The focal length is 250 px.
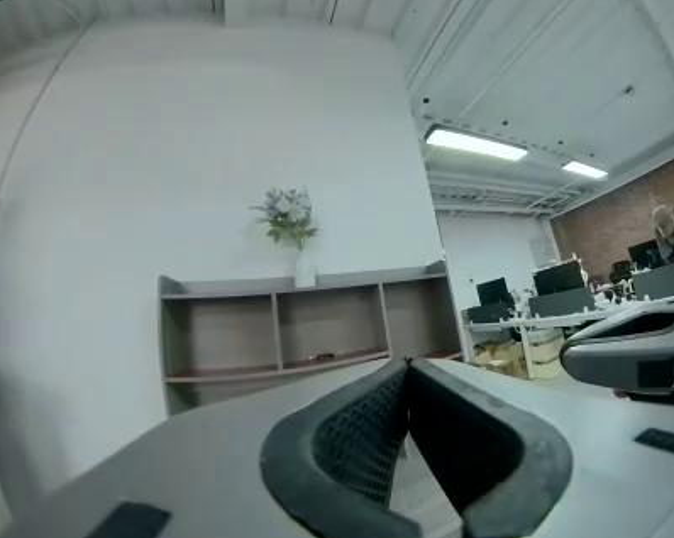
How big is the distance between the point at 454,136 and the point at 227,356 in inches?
86.65

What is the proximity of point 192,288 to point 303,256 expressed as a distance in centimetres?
38.3

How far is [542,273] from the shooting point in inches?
94.13

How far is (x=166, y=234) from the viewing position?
0.85 m

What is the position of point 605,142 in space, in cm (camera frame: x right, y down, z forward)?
(406.9, -189.7, 225.1)

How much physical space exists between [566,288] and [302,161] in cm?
293.9

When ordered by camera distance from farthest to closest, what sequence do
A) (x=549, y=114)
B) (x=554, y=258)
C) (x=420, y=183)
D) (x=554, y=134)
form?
(x=554, y=258) → (x=554, y=134) → (x=549, y=114) → (x=420, y=183)

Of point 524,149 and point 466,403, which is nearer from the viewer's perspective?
point 466,403

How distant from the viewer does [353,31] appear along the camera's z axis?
1.27m

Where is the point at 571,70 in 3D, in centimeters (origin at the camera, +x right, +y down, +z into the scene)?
(213.0, -188.9, 130.5)

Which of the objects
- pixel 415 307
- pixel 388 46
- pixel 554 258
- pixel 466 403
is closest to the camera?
pixel 466 403

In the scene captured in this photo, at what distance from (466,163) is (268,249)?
3.24 meters

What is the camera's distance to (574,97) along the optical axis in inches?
63.31

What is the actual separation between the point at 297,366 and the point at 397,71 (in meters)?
1.62

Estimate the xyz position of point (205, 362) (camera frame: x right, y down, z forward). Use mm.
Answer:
(-422, 299, 804)

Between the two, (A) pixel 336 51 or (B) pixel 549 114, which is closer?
(A) pixel 336 51

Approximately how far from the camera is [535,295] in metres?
2.73

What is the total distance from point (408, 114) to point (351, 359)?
4.005 ft

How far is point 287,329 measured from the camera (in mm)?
866

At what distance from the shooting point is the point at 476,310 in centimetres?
366.1

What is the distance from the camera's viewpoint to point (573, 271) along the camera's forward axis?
2.01 m

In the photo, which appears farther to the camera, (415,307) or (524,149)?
(524,149)

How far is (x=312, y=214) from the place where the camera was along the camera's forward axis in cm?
95.8
